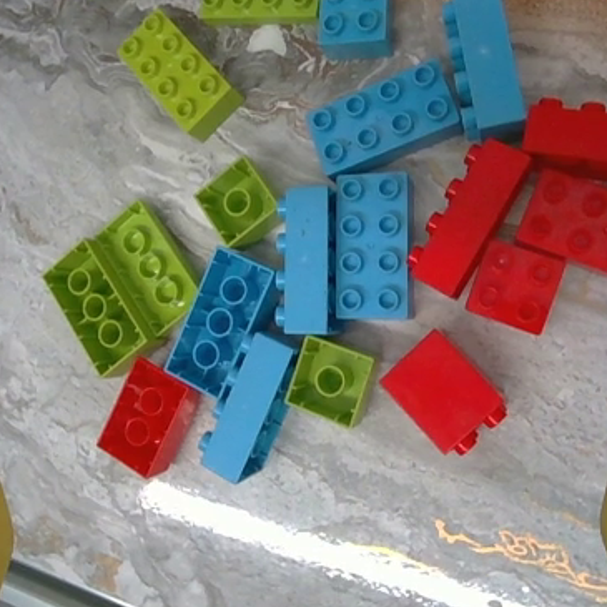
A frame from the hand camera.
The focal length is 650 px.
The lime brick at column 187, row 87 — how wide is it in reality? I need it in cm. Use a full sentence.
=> From the image, the width of the lime brick at column 187, row 87 is estimated at 3.1 centimetres.
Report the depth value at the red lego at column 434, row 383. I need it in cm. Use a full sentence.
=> From where the picture was taken, the red lego at column 434, row 383 is about 25.5 centimetres away.
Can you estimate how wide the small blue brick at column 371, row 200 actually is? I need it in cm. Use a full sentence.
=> The width of the small blue brick at column 371, row 200 is 3.1 centimetres.
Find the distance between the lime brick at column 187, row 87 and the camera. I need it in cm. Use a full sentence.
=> Measured from the camera, the lime brick at column 187, row 87 is 32.0 centimetres away.
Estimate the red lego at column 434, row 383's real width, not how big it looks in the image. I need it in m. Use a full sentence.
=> The width of the red lego at column 434, row 383 is 0.039 metres.
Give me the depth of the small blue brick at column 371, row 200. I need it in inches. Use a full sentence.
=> The camera is separated from the small blue brick at column 371, row 200 by 11.2 inches.
